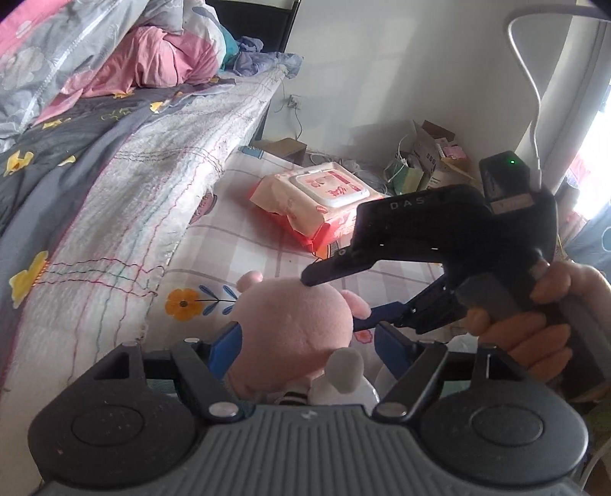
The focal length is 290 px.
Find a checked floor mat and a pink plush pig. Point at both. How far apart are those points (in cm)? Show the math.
Checked floor mat: at (244, 244), depth ≈ 32.1 cm
Pink plush pig: at (294, 328), depth ≈ 18.2 cm
Difference in the image plane ≈ 9.0 cm
Depth difference = 32.1 - 18.2 = 13.9 cm
Straight-line distance = √(difference in the image plane² + depth difference²) = √(9.0² + 13.9²) = 16.6 cm
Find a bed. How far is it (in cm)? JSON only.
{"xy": [114, 183], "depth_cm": 27.8}
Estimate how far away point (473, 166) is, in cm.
152.2
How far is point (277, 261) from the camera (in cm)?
32.2
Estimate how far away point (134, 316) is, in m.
0.17
